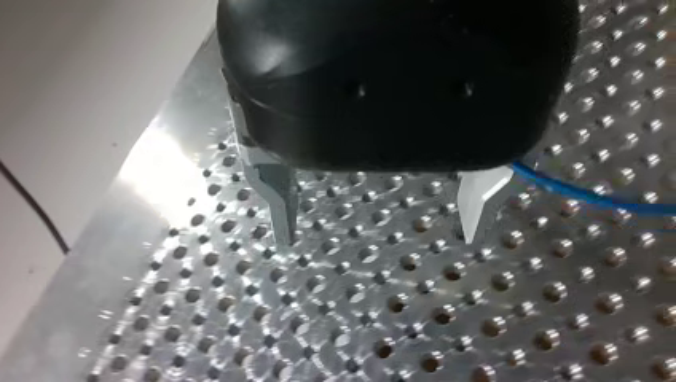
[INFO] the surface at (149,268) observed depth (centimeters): 26
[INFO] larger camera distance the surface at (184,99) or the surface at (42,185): surface at (42,185)
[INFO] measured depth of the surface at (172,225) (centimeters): 27
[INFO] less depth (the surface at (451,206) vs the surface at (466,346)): surface at (466,346)
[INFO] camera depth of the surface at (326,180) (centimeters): 26
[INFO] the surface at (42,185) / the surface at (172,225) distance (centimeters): 126
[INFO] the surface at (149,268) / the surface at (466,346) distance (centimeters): 17
